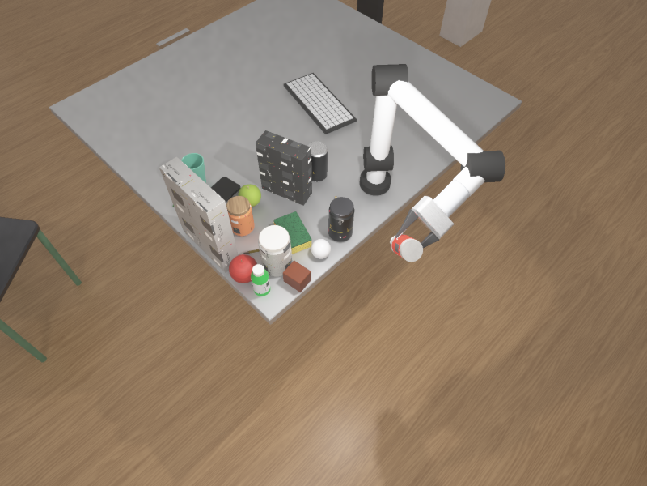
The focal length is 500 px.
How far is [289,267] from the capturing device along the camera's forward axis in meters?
1.38

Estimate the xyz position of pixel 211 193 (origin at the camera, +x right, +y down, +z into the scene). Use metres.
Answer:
(-0.274, -0.120, 1.224)

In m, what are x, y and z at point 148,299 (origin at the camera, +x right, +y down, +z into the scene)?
(-0.815, 0.262, 2.329)

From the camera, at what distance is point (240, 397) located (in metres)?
2.08

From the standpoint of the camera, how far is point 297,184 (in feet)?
4.89

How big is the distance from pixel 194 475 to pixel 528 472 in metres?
1.28

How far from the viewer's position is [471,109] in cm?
181.6

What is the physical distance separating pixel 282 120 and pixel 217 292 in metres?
0.95

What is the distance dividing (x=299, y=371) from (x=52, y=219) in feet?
5.00

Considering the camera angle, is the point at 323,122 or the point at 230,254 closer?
the point at 230,254

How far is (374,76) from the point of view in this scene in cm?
124.9

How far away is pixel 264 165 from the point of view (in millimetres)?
1498

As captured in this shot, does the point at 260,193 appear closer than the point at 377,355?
Yes

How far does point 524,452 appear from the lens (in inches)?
77.26

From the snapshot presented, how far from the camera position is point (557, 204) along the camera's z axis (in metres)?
2.66

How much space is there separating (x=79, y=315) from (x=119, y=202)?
661 millimetres

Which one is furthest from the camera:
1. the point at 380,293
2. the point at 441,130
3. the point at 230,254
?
the point at 380,293

